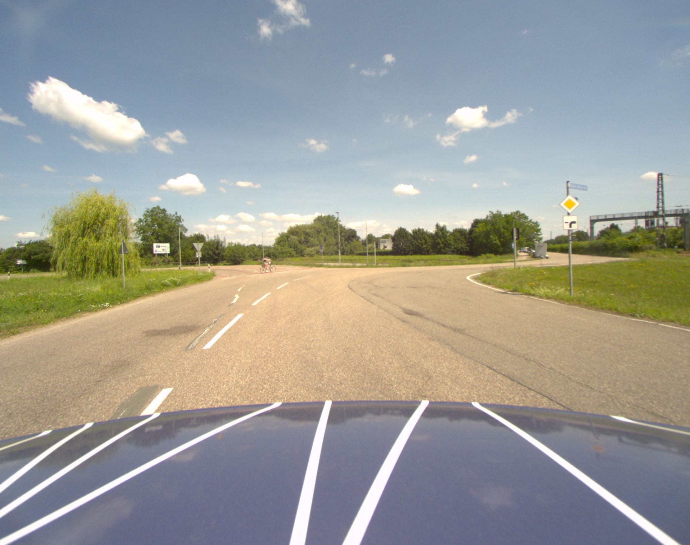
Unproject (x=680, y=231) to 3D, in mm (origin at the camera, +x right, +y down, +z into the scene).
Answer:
(90765, -11171, 82887)

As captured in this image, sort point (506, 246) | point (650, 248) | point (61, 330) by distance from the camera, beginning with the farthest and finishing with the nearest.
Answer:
point (506, 246), point (650, 248), point (61, 330)

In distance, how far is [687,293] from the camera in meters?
10.3

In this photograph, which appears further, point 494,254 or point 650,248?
point 494,254

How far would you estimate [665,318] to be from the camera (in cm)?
624

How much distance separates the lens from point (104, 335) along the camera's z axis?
21.5 ft

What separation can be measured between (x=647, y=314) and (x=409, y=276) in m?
10.8

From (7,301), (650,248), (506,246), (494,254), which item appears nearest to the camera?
(7,301)

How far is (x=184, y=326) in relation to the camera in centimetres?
726

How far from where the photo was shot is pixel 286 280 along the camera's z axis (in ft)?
63.0

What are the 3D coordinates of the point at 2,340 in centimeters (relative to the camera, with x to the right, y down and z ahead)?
(-784, 155, 617)

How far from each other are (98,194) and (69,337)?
92.7ft

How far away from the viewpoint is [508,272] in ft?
52.2

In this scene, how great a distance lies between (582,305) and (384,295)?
17.7 ft

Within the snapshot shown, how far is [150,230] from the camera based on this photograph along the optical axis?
6579 centimetres

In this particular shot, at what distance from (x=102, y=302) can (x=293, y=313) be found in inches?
325

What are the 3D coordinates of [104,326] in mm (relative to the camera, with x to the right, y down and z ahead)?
(-6669, 1487, 7588)

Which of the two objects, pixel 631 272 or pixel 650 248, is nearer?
pixel 631 272

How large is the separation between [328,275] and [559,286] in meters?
13.7

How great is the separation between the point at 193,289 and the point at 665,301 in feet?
65.2

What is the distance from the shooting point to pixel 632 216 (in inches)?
2830

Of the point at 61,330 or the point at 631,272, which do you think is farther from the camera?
the point at 631,272

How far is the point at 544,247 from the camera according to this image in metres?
49.0
